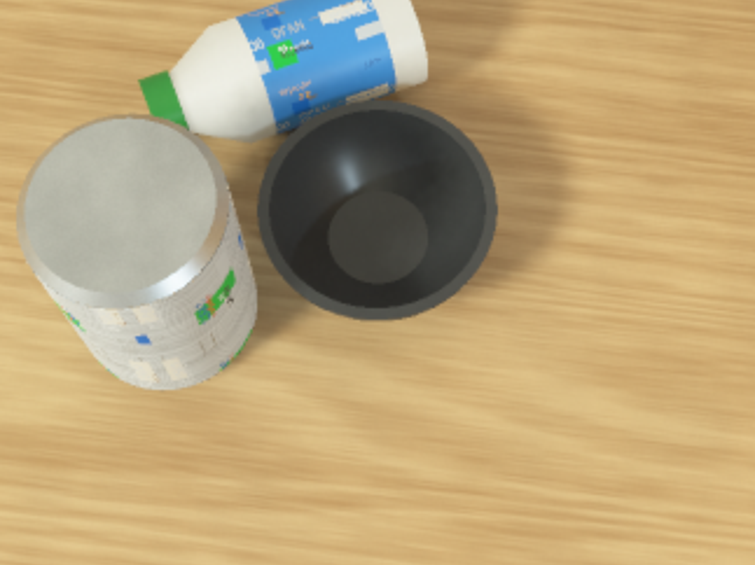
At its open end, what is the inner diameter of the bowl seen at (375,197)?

88 mm

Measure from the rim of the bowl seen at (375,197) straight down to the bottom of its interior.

33 mm

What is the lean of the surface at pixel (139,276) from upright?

89°

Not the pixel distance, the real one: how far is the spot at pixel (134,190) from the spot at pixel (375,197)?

143 mm

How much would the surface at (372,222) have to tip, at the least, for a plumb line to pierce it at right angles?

0°

